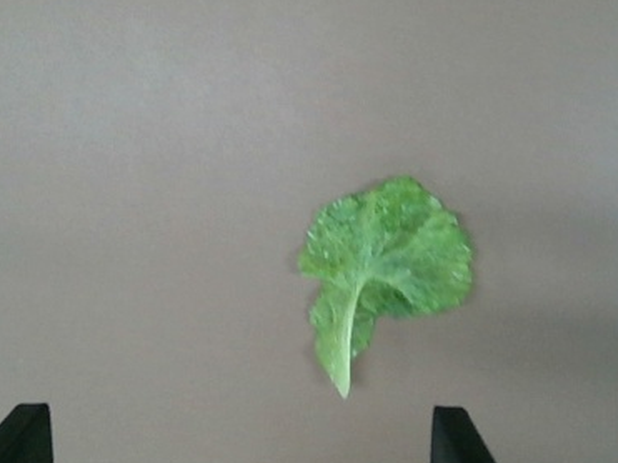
**Question:** Tell me the distance between the camera and the surface at [502, 450]. (Unit: millimeters) Return JSON.
**Answer:** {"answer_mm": 532}

**Question:** Point to the lettuce, then give the depth in millimeters. Return JSON.
**Answer:** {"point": [385, 265], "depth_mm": 504}

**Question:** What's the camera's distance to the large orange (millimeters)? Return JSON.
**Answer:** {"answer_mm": null}

